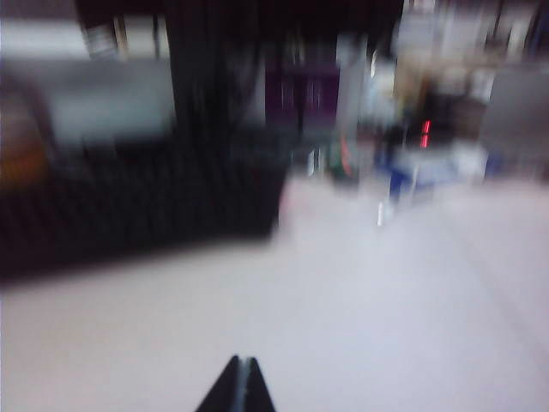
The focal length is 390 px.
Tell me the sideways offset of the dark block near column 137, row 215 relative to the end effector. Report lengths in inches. left: 6.0
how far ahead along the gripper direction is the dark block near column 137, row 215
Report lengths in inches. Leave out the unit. 12.1
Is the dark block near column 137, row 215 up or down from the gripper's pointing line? down
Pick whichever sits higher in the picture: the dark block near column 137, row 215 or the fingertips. the dark block near column 137, row 215
